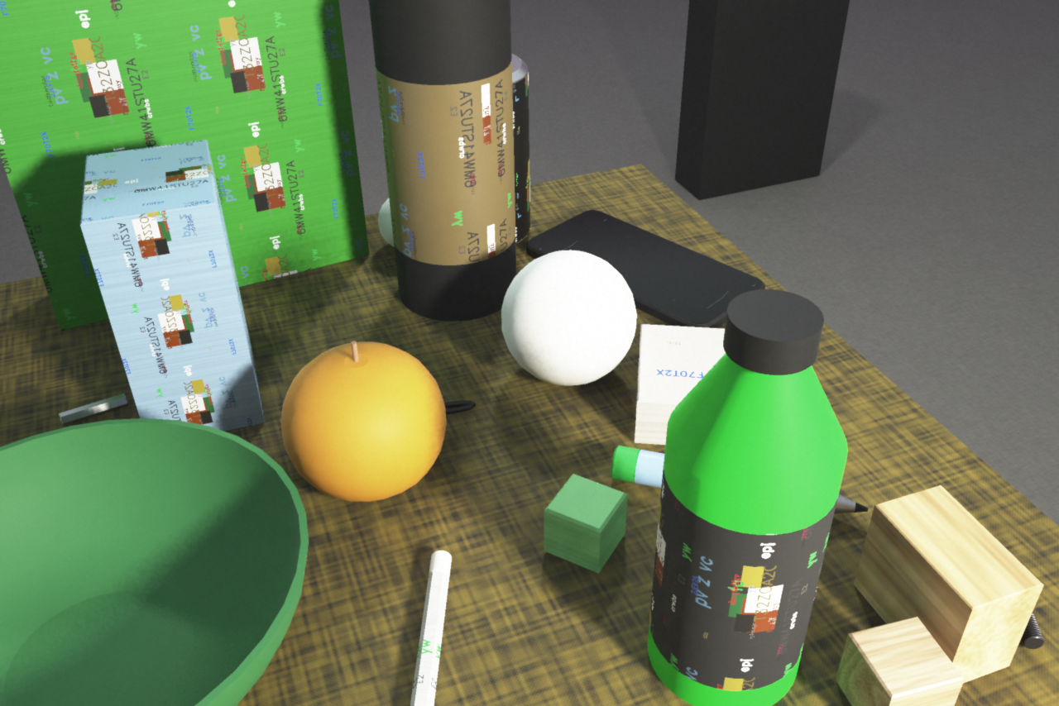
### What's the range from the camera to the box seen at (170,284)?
47.2 centimeters

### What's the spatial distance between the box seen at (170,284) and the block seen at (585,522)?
22.5 centimeters

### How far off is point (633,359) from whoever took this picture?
57.8 centimeters

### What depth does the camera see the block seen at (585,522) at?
43.2 centimeters

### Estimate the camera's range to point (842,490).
48.7 centimeters

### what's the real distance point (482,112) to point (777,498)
30.3 centimeters

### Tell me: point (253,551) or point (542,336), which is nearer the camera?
Point (253,551)

